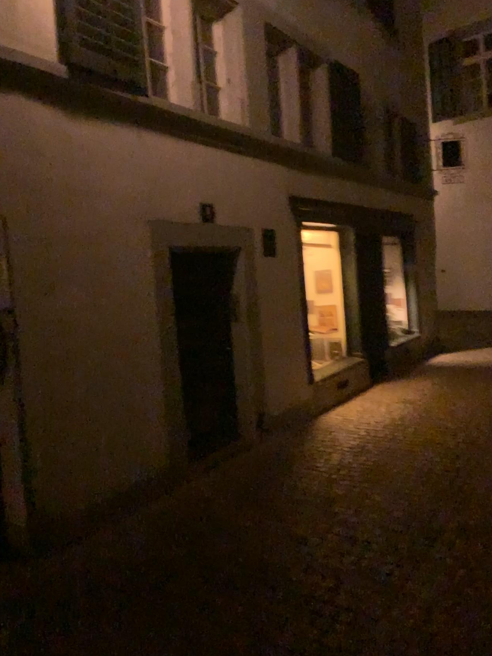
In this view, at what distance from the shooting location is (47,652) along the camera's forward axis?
2.81 m

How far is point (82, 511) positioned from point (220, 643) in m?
1.58

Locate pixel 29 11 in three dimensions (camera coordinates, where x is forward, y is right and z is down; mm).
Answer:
(3721, -1301, -1906)

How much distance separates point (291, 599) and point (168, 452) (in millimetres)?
1997

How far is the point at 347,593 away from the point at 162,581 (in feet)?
3.23

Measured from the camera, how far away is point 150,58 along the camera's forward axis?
468 cm

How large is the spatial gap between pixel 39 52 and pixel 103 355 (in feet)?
6.42

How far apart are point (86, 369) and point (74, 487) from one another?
743mm

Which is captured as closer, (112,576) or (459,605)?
(459,605)

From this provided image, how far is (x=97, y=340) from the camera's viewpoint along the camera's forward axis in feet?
13.8

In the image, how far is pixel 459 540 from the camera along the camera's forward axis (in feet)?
12.1

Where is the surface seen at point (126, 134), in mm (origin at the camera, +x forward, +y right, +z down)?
(4487, -861, -1396)

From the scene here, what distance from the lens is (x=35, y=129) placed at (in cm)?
374

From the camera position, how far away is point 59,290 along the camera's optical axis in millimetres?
3915

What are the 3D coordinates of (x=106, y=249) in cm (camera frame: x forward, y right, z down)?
(430, -96, -54)

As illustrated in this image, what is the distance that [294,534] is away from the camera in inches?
154

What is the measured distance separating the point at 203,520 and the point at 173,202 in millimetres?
2423

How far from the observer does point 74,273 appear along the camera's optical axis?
403 cm

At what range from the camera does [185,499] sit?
4.61 meters
